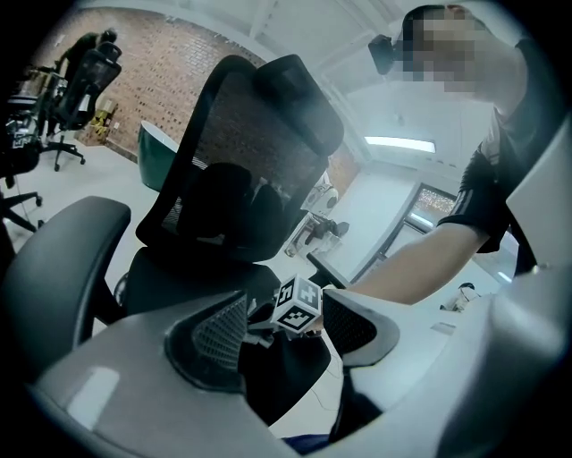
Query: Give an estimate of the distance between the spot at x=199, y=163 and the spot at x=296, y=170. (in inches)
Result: 12.2 inches
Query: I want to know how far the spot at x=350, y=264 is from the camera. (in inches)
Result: 92.8 inches
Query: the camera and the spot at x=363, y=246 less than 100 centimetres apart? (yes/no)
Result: No
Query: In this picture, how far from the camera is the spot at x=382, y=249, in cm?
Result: 224.0 centimetres
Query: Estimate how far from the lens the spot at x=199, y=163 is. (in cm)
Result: 27.0 centimetres
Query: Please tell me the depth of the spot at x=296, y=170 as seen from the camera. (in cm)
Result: 46.1 centimetres
